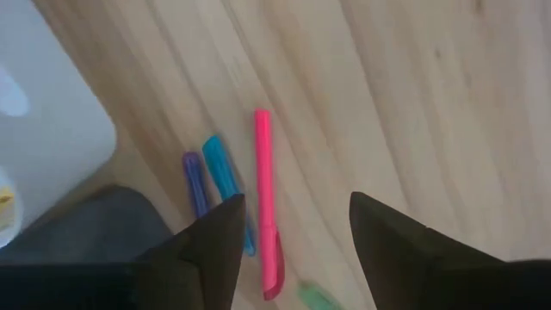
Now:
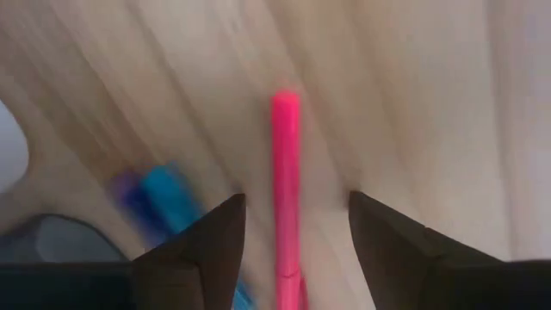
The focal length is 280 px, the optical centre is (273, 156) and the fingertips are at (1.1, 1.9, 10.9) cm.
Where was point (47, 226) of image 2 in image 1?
[117, 196]
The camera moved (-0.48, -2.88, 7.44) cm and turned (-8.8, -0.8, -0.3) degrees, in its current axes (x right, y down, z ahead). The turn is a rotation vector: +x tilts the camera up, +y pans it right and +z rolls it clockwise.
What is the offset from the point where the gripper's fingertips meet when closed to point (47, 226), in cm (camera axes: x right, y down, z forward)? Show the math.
Same point in image 1: (117, 196)
Lens distortion: small
With the camera's turn undone = (117, 196) rotated by (8.8, 0.8, 0.3) degrees = (123, 152)
Shift in x = 123 - 47 = 76 px
Pixels from centre = 123 - 273 = -150 px
Depth = (focal length * move right - pixels from centre * move ahead) / shift = (280 * (-0.48) - (-150) * 7.44) / 76 = (-134.4 - (-1116)) / 76 = 981.6 / 76 = 12.9 cm
Right of the camera = (x - centre x) * depth / focal length = (47 - 273) * 12.9 / 280 = -10.4 cm
Down from the camera = (y - centre y) * depth / focal length = (226 - 156) * 12.9 / 280 = 3.2 cm
Offset = (right, down, depth) - fingertips = (-10.4, 3.2, 12.9) - (1.1, 1.9, 10.9) = (-11.5, 1.3, 2.0) cm
Would the fingertips close on that exact spot? no
